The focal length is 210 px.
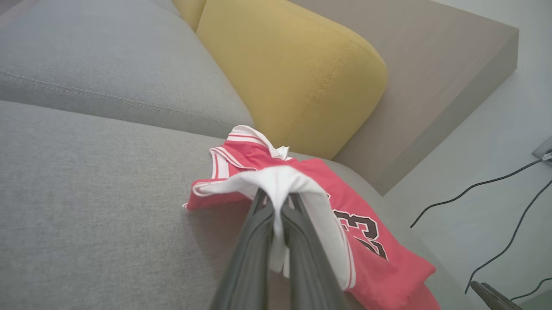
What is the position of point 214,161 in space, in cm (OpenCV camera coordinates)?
(-9.1, -0.5, 30.9)

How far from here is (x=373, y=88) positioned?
628 mm

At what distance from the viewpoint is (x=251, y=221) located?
78 millimetres

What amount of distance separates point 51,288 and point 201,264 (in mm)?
99

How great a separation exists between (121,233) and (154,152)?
12.3 cm

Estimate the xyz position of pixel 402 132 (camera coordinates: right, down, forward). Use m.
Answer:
(0.409, -0.103, 0.673)

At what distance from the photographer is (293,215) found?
78mm

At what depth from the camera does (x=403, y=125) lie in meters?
0.67

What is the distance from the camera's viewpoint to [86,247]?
15.1cm

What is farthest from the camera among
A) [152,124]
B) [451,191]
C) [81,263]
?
[451,191]

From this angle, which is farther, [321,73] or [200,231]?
[321,73]

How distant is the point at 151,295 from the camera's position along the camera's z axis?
15.0 cm

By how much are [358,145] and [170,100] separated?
62.7 centimetres

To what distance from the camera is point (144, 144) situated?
0.27m

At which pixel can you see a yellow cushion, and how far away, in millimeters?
(293, 64), 599 millimeters

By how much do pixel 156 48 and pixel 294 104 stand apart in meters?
0.41

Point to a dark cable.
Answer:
[486,182]

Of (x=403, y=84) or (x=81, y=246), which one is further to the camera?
(x=403, y=84)

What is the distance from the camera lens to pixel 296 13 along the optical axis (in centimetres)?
66.5
